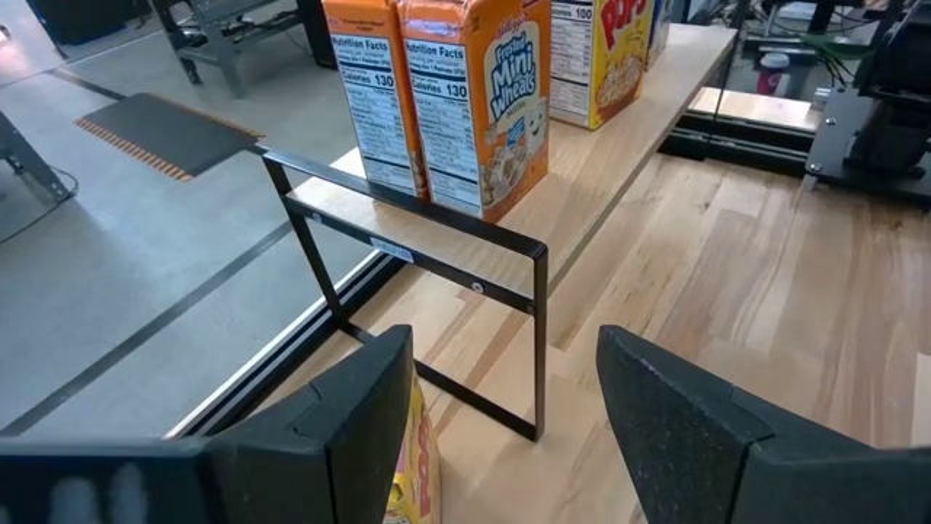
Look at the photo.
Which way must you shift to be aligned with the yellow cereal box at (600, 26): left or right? Right.
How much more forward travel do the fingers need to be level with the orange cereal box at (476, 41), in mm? 133 mm.
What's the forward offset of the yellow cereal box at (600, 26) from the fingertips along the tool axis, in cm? 23 cm.
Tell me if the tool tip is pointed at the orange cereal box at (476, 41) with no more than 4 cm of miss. Nope.
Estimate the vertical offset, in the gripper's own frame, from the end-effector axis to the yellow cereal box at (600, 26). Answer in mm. Up: 96 mm.
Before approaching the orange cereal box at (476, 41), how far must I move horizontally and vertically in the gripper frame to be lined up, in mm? Left: 7 mm, up: 78 mm.
